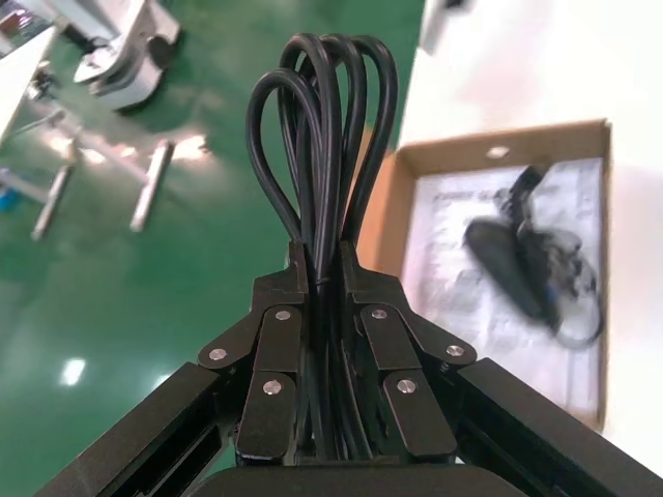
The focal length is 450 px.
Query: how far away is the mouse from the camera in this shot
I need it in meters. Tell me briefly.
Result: Roughly 0.39 meters from the viewpoint.
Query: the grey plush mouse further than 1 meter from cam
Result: I can't find the grey plush mouse in this picture.
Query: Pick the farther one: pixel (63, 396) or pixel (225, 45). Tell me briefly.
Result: That would be pixel (225, 45).
